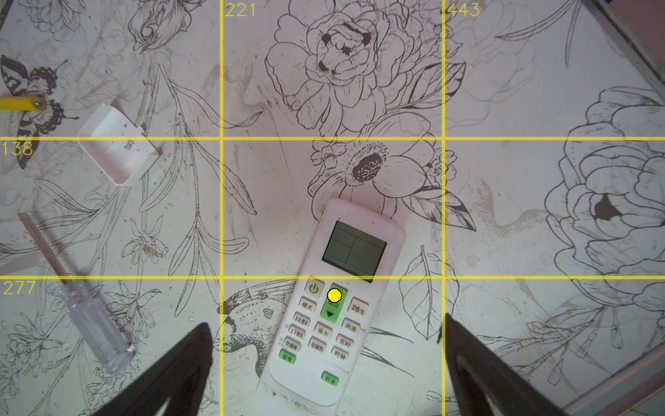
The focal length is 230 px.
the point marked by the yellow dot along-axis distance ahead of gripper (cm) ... 4.9
